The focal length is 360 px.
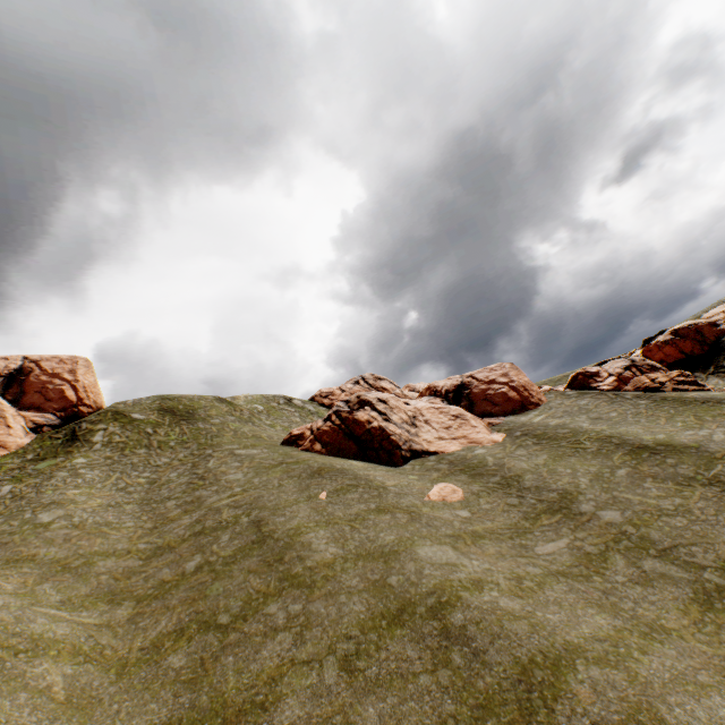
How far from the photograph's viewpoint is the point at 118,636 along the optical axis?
500 inches

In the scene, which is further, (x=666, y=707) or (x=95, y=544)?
(x=95, y=544)

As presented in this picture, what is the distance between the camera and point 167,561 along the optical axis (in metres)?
16.8

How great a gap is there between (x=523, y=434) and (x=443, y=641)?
20124 millimetres

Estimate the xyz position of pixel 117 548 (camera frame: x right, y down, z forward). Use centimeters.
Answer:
(-1216, 924, 1797)

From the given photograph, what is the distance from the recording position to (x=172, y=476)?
27.8m

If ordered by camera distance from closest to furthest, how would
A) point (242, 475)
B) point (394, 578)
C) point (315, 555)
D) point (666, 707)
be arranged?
point (666, 707) → point (394, 578) → point (315, 555) → point (242, 475)

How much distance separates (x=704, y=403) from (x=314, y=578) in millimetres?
28854

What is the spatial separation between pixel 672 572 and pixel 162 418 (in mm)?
40374

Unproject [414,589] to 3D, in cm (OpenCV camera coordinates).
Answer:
(180, 794, 1268)

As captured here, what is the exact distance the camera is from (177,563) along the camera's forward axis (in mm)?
16453

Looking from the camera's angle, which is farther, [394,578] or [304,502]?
[304,502]

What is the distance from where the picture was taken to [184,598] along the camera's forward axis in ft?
46.2

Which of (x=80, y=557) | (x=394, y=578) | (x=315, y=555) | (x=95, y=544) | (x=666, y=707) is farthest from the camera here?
(x=95, y=544)

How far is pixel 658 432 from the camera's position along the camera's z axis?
75.4ft

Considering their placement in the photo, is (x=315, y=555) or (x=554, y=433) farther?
(x=554, y=433)

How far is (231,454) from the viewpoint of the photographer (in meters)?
30.3

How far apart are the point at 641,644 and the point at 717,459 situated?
1350 centimetres

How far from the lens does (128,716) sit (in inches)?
384

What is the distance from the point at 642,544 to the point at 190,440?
3368 cm

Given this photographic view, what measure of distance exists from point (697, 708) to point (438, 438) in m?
21.8

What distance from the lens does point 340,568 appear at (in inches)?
560

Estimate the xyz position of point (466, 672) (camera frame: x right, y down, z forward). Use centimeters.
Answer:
(278, 832, 973)
